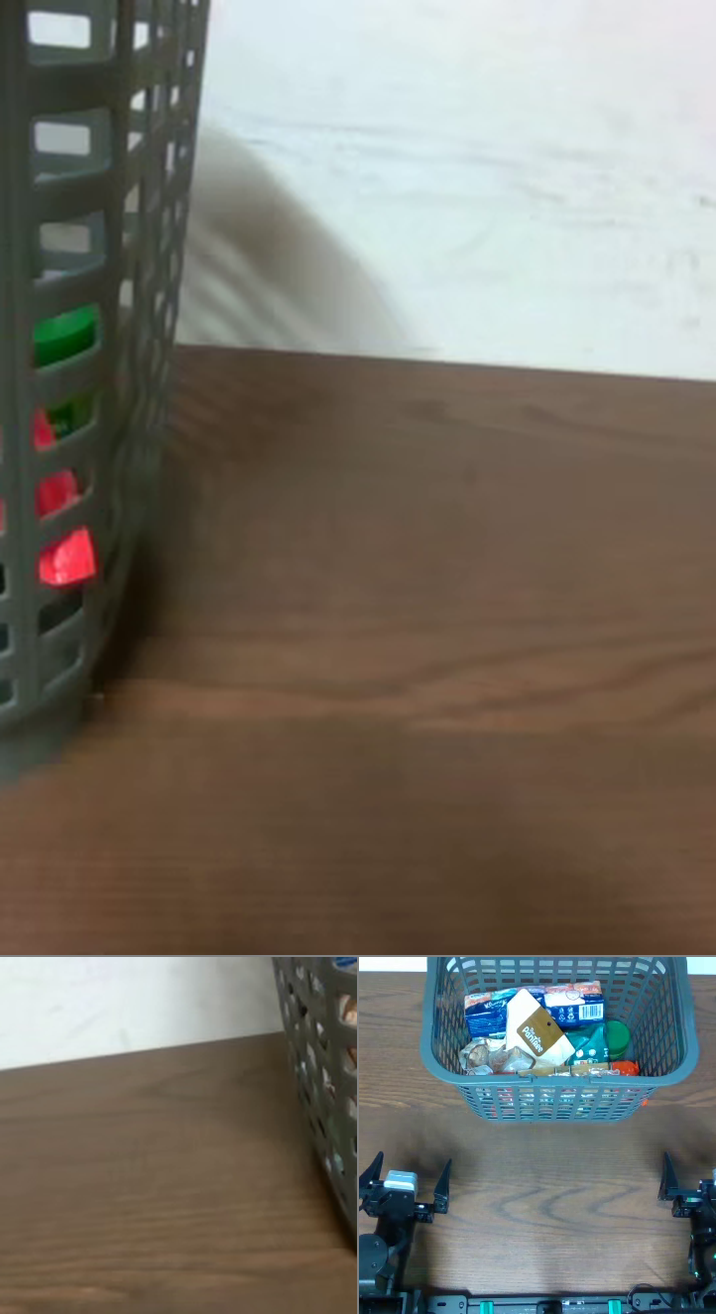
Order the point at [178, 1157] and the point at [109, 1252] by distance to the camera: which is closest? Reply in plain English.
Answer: Should be the point at [109, 1252].
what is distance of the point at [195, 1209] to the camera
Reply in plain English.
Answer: 381 mm from the camera.
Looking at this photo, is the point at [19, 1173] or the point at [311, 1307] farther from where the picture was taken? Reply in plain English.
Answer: The point at [19, 1173] is further away.
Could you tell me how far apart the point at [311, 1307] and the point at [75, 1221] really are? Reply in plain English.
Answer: That's roughly 172 mm.
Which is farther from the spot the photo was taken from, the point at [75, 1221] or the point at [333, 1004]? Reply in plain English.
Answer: The point at [75, 1221] is further.
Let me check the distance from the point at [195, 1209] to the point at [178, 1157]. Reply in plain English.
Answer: Roughly 65 mm.
